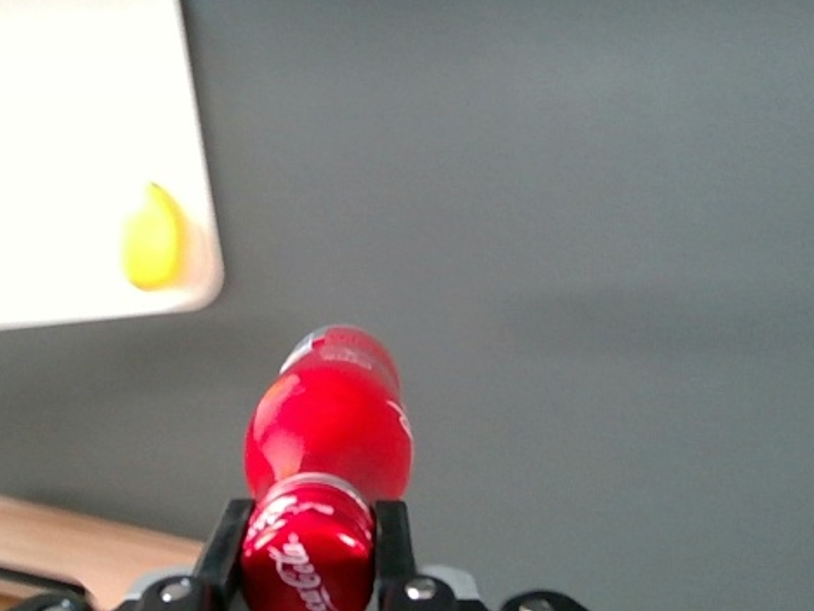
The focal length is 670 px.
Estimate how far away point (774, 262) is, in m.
0.550
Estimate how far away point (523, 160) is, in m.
0.523
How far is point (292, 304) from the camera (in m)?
0.555
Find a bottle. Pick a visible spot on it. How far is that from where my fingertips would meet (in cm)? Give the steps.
Where the fingertips would meet: pixel (306, 538), depth ~ 15.5 cm
Bottle: pixel (327, 441), depth ~ 16.6 cm
Ahead = object depth - fingertip depth = 16.6 - 15.5 = 1.1 cm
Right of the fingertips ~ 0.4 cm
Down from the fingertips ~ -2.0 cm
Straight-line distance = sqrt(ahead**2 + right**2 + down**2) = sqrt(1.1**2 + 0.4**2 + (-2.0)**2) = 2.3 cm
